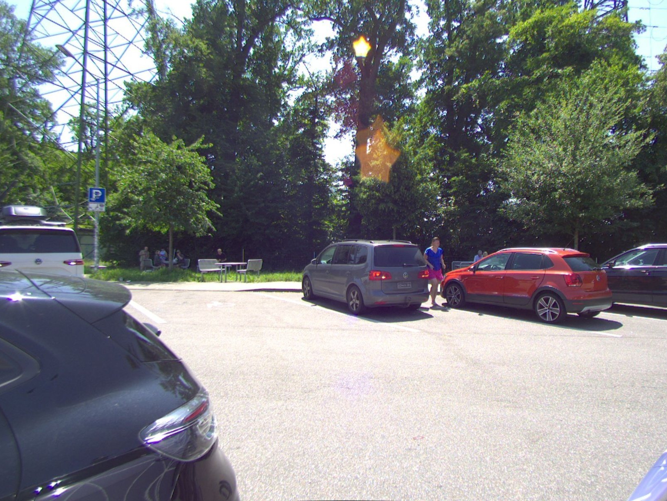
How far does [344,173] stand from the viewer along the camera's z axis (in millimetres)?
28384

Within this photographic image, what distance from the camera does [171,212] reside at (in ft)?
58.8

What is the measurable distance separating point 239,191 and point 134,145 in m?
9.03

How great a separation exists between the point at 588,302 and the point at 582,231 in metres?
16.0

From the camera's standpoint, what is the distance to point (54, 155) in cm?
5337

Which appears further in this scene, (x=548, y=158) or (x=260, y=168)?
(x=260, y=168)

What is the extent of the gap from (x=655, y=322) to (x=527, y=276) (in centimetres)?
257

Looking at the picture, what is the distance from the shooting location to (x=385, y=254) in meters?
9.34

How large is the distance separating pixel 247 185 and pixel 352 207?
22.1ft

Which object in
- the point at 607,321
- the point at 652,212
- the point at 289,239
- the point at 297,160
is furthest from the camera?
the point at 289,239

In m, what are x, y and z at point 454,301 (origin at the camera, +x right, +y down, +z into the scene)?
(3.01, 1.22, 10.26)

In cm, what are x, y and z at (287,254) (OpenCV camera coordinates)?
(-325, 22, 2939)

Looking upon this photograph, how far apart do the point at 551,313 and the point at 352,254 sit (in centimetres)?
442

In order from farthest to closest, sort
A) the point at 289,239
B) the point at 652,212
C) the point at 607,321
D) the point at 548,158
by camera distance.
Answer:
the point at 289,239
the point at 652,212
the point at 548,158
the point at 607,321

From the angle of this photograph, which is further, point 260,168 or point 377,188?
point 260,168

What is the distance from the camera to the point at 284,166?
92.2 ft

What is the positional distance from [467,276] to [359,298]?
111 inches

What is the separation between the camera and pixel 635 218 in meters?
19.4

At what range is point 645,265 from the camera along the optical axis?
9.18m

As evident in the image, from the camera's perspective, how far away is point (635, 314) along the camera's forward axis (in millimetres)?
8994

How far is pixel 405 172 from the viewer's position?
58.9ft

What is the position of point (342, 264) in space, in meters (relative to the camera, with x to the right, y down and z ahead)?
(0.23, 0.33, 9.78)
